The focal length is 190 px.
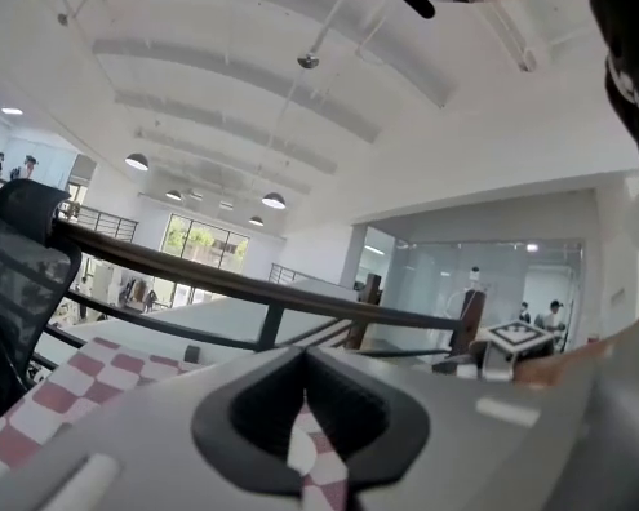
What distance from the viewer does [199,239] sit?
15.687ft

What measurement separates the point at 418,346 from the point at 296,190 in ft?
14.92

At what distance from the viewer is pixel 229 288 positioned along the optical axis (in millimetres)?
570

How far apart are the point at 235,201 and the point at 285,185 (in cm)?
172.6

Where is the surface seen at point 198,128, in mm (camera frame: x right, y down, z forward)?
(-2555, -2773, 3263)

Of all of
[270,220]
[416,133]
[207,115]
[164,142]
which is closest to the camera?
[416,133]

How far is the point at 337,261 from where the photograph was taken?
12.480 ft

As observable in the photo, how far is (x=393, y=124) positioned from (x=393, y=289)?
335.7 centimetres

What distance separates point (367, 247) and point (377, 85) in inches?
122.50

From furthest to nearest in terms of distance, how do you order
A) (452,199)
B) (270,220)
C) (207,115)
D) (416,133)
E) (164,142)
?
(270,220)
(164,142)
(207,115)
(416,133)
(452,199)

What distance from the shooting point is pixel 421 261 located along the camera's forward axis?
4182 mm

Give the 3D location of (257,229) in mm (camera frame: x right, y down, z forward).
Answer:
(-1827, -789, 5541)

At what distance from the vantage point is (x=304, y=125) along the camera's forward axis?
3159 mm

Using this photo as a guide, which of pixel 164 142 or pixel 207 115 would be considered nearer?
pixel 207 115

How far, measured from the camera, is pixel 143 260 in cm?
44.6

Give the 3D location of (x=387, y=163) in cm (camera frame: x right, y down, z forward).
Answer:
(106.7, -140.2, 277.5)

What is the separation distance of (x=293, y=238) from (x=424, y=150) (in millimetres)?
4250

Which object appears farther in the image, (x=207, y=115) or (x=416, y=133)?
(x=207, y=115)

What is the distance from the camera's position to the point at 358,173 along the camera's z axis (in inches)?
137.05

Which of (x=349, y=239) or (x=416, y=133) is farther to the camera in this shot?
(x=349, y=239)

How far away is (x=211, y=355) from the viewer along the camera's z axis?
5.394 ft

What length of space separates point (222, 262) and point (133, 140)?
4.12 meters

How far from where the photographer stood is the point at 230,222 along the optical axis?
17.251 feet
